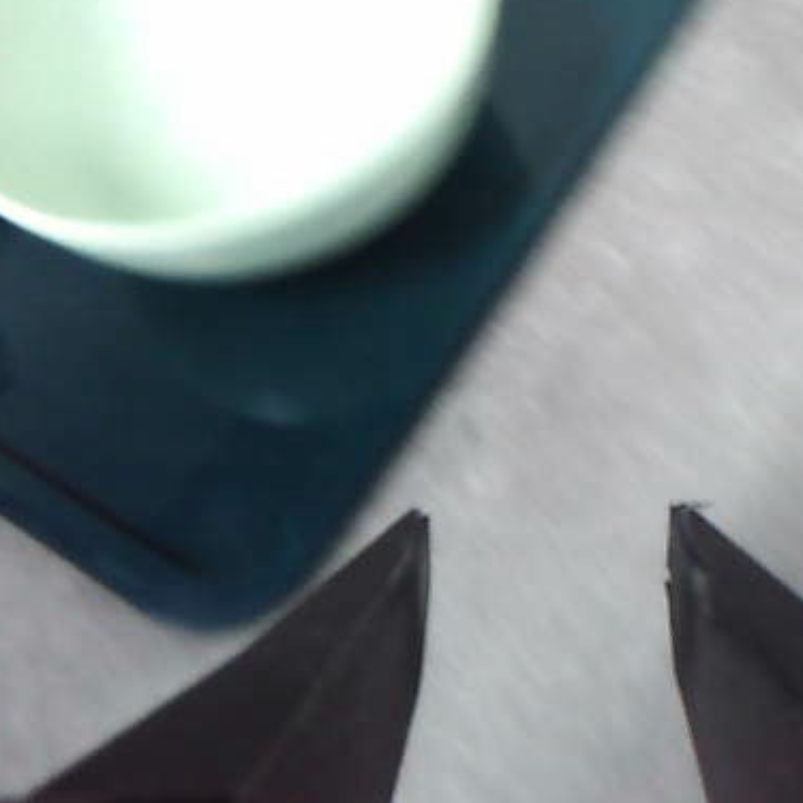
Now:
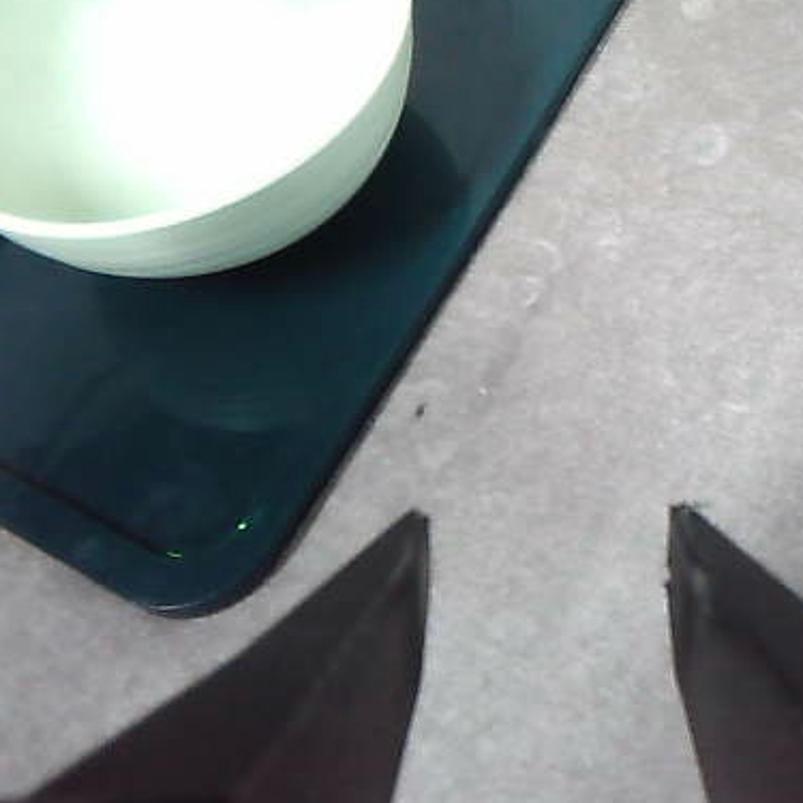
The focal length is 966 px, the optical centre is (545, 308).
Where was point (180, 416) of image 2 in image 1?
[215, 419]
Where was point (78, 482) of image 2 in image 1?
[105, 485]
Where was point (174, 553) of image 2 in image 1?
[204, 570]
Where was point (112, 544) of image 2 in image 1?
[138, 557]
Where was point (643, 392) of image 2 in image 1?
[711, 425]
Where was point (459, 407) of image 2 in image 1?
[510, 428]
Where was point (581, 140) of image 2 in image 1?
[655, 135]
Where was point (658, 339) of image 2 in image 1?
[730, 366]
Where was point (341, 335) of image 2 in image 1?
[388, 340]
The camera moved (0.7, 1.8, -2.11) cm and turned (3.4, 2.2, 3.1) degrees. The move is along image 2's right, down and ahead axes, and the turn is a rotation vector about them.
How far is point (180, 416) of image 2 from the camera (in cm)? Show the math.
In image 1: (215, 419)
Lens distortion: small
Without the rotation = (215, 419) rotated by (-3.4, -2.2, -3.1) degrees = (178, 499)
Shift in y = 499 - 416 = 83 px
Pixels from centre = 499 - 308 = 191 px
Depth = (focal length * move down - pixels from centre * move ahead) / shift = (966 * 1.8 - 191 * (-2.11)) / 83 = (1738.8 - (-403.01)) / 83 = 2141.81 / 83 = 25.8 cm
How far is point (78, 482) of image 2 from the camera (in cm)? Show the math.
In image 1: (105, 485)
Lens distortion: small
Without the rotation = (105, 485) rotated by (-3.4, -2.2, -3.1) degrees = (65, 574)
Shift in y = 574 - 482 = 92 px
Pixels from centre = 574 - 308 = 266 px
Depth = (focal length * move down - pixels from centre * move ahead) / shift = (966 * 1.8 - 266 * (-2.11)) / 92 = (1738.8 - (-561.26)) / 92 = 2300.06 / 92 = 25.0 cm
